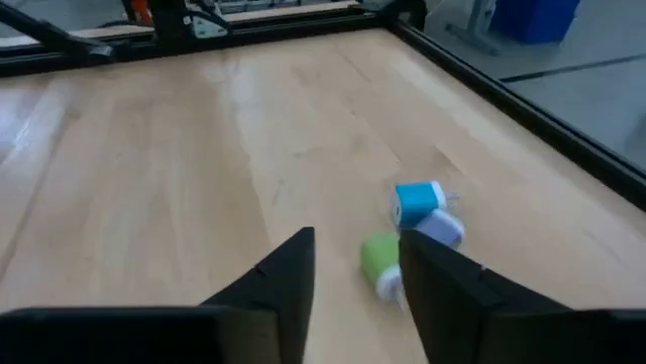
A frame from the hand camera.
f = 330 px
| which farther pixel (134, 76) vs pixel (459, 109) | pixel (134, 76) |
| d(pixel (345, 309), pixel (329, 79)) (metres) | 0.329 |
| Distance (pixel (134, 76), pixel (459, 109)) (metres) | 0.443 |
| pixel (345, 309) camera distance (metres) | 0.213 |
